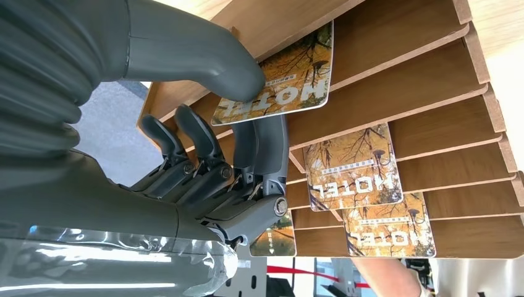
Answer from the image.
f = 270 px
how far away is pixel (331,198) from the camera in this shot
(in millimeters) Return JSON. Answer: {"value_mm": 162}
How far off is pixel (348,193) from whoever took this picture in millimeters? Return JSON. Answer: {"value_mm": 157}
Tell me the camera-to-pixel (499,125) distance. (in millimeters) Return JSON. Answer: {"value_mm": 122}
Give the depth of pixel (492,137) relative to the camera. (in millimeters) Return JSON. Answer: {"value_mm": 126}
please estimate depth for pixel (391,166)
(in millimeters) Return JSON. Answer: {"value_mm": 145}
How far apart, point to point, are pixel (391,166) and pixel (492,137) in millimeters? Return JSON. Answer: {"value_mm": 46}
